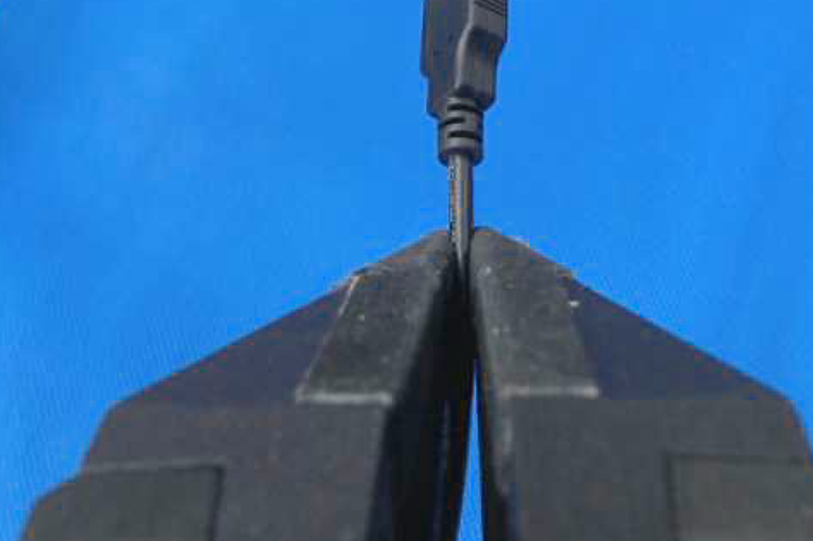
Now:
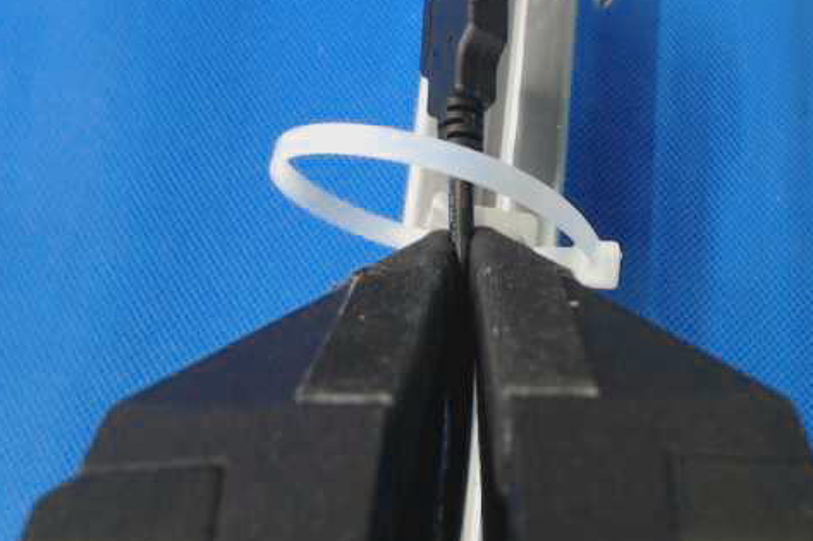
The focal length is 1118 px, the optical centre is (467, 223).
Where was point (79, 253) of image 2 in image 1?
hidden
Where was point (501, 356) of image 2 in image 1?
on the gripper
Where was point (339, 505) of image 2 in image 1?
on the gripper
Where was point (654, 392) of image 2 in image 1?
on the gripper
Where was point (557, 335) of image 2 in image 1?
on the gripper
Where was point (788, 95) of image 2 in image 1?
out of view
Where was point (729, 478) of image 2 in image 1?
on the gripper
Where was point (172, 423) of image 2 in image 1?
on the gripper
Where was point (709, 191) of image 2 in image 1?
out of view
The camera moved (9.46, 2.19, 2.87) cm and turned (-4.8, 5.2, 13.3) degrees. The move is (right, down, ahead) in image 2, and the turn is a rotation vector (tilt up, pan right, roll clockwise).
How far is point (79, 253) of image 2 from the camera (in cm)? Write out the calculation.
Same point in image 1: hidden, so can't triangulate
Estimated depth ≈ 22.8 cm
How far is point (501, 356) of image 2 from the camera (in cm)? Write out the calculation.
Same point in image 1: it moves with the camera, so can't triangulate
Estimated depth ≈ 9.8 cm
